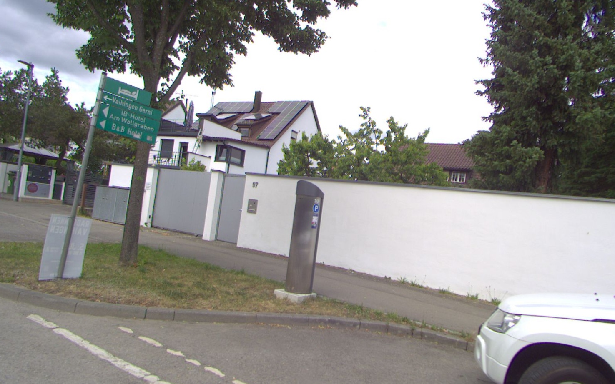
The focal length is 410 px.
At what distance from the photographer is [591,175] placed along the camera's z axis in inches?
579

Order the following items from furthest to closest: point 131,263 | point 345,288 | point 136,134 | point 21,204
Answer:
point 21,204
point 345,288
point 131,263
point 136,134

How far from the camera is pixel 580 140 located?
8698 millimetres

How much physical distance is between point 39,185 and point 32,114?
10.3ft

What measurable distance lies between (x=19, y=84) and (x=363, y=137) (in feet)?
58.0

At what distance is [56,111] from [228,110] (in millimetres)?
21304

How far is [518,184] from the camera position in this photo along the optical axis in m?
9.07

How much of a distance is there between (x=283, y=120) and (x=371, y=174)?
16907 mm

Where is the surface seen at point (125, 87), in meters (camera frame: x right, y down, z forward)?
(-2.59, -1.43, 6.24)

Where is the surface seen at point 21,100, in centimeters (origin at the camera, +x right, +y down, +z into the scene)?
(-1376, -421, 2140)

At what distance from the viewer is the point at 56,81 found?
21360mm

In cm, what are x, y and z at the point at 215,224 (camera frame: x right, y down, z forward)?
(-296, 103, 1360)

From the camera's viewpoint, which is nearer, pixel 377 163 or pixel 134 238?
pixel 134 238

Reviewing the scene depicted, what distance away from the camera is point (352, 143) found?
24702 mm

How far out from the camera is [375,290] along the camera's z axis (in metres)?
8.26

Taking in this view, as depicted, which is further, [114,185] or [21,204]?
[21,204]

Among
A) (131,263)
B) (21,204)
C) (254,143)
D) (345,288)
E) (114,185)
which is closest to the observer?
(131,263)

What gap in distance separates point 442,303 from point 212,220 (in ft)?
27.0

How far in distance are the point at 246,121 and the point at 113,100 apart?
3058 centimetres

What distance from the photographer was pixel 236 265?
363 inches

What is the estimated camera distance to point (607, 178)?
13762 mm

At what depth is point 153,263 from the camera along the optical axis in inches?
307

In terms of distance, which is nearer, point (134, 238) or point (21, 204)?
point (134, 238)
